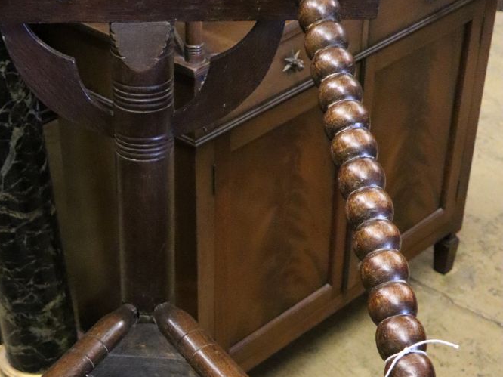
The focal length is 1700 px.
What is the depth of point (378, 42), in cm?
246.3
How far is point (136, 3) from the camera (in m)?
1.89
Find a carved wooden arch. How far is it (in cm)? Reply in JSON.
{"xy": [99, 113], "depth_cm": 201.8}
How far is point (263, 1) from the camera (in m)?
1.88
